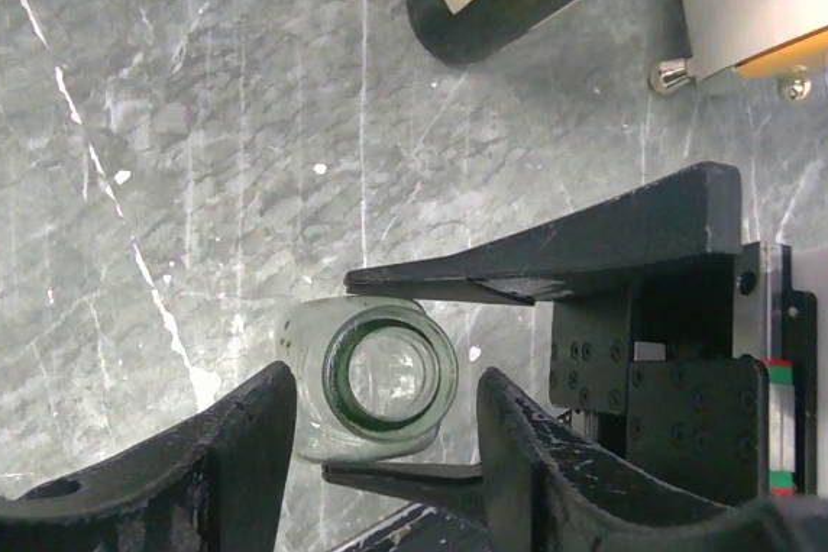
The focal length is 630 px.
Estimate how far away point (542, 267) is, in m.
0.17
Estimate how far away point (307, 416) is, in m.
0.18
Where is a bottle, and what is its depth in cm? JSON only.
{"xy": [351, 374], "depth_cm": 18.0}
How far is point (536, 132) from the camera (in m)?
0.45
